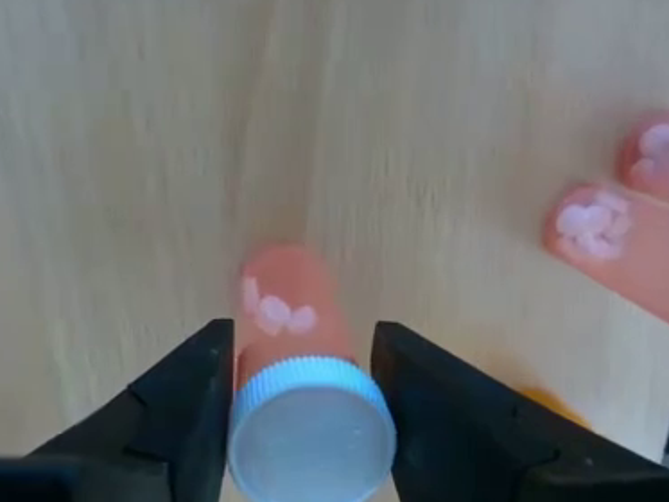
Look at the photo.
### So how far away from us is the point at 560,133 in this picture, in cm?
Its depth is about 15.8 cm.

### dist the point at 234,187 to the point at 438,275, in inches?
Close to 2.5 in.

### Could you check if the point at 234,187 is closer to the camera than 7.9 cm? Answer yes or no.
no

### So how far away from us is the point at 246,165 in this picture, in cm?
I'd estimate 13.2 cm.

